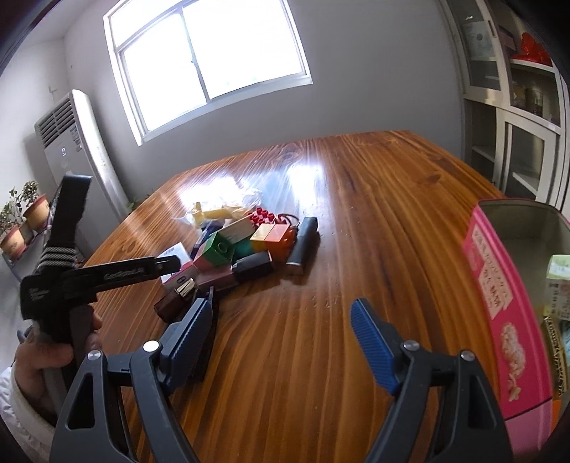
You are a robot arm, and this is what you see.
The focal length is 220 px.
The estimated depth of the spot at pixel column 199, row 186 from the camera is 23.3 inches.
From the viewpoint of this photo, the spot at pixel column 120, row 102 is 43.1 inches away.
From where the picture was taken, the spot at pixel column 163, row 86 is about 44.1 inches away.
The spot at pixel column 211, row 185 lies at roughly 22.0 inches from the camera.
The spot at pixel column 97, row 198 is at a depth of 48.5 inches.
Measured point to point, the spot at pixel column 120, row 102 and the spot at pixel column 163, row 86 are 15.9 inches apart.
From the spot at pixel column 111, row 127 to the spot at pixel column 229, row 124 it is 44.3 inches.
